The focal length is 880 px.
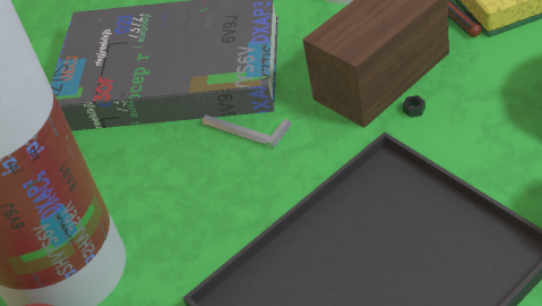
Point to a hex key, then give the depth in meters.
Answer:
(249,133), 0.706 meters

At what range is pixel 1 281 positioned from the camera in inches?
23.44

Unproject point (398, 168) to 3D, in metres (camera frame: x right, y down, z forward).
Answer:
(0.096, 0.012, 0.660)

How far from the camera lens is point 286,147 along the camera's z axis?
2.293 ft

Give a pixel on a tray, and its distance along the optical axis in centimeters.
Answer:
(375, 281), 59.5 centimeters

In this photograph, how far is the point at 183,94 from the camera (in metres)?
0.72

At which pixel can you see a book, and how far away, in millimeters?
(169, 61), 750 millimeters

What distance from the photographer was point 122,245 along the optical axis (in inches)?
25.61

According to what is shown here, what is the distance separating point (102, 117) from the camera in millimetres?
741

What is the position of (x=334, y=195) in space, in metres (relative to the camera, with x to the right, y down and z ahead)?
(0.047, 0.031, 0.653)

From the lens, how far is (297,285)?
60.4 centimetres

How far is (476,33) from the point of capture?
745 mm

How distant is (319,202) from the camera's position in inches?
25.63
